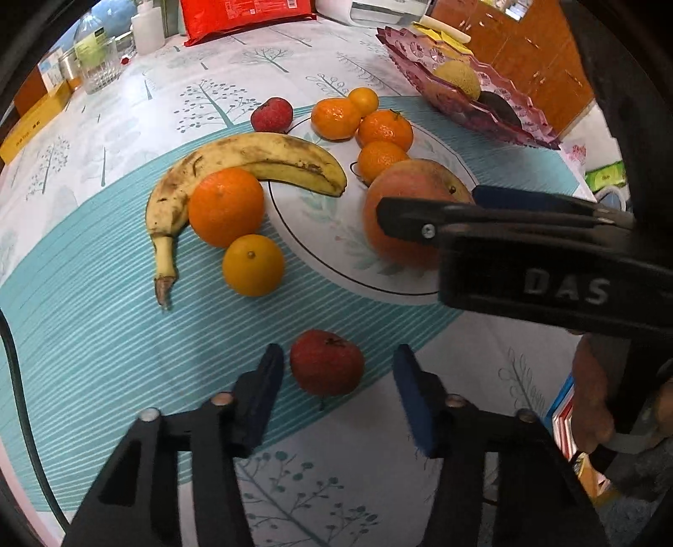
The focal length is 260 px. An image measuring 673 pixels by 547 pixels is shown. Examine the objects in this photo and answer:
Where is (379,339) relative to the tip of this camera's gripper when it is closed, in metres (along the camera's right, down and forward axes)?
(0.026, -0.003, 0.017)

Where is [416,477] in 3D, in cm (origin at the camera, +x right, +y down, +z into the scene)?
(5.1, 11.9, 12.3)

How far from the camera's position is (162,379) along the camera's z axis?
11.6 cm

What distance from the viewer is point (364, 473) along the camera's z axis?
120 millimetres

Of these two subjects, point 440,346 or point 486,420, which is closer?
point 486,420

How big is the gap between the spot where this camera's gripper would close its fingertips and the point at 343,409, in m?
0.034

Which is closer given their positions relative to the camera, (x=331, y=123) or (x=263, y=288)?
(x=263, y=288)

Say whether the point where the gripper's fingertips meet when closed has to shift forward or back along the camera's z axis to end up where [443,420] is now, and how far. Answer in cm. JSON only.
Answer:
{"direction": "back", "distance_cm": 6.2}

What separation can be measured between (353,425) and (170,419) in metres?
0.097

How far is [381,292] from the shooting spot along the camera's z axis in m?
0.157

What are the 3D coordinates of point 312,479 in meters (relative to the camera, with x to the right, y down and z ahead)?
(-0.012, 0.108, 0.114)

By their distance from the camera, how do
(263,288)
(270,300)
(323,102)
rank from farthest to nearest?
(323,102) → (270,300) → (263,288)

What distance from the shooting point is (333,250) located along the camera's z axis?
16.0 cm

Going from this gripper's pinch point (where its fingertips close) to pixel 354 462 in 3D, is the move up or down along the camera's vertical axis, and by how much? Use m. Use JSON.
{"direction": "down", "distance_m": 0.065}

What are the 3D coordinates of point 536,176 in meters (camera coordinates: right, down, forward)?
(0.289, -0.156, 0.263)

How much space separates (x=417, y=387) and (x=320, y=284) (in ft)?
0.284

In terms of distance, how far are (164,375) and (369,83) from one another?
358 mm

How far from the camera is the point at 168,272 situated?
128 mm

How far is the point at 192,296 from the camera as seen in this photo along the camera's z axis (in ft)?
0.441

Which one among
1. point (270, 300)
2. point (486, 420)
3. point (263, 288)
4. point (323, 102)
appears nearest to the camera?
point (486, 420)

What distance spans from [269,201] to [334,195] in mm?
44

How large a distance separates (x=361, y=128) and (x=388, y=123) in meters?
0.022

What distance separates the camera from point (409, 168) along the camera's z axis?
0.407 ft

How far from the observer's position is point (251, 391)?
0.270 ft

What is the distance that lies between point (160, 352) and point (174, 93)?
283 millimetres

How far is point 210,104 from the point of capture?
0.191 meters
